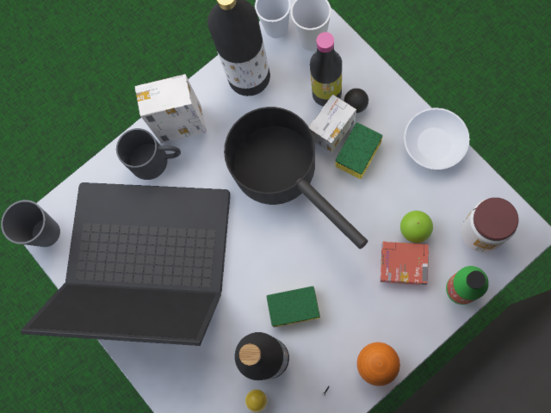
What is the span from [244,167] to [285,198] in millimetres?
115

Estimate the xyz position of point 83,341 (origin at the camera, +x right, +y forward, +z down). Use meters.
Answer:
(-0.560, 2.024, 0.392)

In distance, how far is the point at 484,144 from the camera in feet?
6.757

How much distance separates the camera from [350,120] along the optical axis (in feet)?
4.383

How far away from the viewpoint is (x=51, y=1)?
2.294 m

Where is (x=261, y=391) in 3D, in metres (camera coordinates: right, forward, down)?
(-0.026, 1.252, 0.334)

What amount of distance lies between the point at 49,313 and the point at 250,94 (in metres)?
0.570

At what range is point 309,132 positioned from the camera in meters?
1.285

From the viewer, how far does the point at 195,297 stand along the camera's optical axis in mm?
1289

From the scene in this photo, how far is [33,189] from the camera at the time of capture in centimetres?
214.6

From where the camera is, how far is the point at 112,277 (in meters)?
1.335

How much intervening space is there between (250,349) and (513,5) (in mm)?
1631

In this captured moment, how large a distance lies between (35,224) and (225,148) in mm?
419

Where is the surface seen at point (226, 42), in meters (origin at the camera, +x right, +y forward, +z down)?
(-0.083, 1.186, -0.281)

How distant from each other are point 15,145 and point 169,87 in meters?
1.113

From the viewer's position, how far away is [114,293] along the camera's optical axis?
1298 mm

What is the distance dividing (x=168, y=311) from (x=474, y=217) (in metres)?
0.564

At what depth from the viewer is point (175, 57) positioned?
2210 millimetres
